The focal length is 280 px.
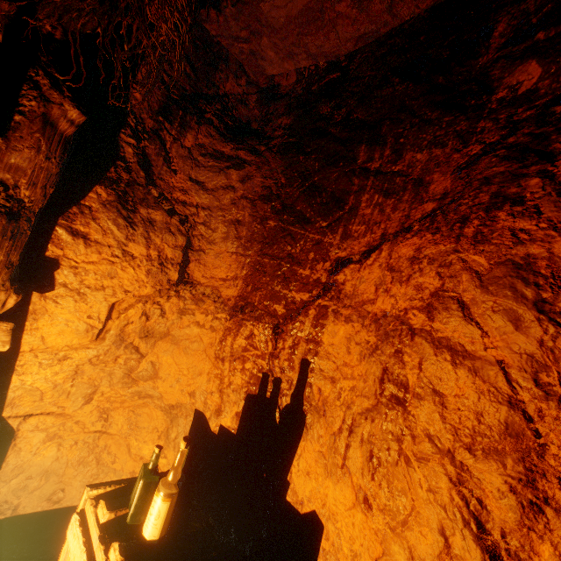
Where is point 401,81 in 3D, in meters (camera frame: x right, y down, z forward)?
(0.85, -1.41, 1.99)

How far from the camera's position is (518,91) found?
143cm

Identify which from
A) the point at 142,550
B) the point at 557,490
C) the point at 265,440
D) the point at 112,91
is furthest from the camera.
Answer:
the point at 112,91

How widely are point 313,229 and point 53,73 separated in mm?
1689

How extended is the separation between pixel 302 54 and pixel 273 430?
3140 mm

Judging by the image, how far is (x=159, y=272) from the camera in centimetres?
231

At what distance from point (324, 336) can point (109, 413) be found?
2137mm

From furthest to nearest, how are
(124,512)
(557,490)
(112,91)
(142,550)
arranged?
(112,91), (124,512), (142,550), (557,490)

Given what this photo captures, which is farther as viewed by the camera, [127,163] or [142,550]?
[127,163]

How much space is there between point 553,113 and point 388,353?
131 cm

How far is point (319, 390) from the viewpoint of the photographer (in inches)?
71.5

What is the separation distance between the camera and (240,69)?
2.86 metres

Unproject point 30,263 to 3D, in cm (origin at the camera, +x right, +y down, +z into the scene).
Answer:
(-159, -11, 178)

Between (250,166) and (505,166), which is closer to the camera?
(505,166)

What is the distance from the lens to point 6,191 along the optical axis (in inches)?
48.3

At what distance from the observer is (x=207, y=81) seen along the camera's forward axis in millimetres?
2672

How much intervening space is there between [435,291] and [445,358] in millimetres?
296

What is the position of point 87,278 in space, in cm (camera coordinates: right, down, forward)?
(-138, -2, 200)

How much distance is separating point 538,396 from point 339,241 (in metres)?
1.33

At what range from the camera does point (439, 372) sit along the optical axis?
1.14 m

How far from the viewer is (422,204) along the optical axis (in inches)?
63.3

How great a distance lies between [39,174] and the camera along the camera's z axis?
132cm

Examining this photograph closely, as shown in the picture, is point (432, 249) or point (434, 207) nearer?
point (432, 249)
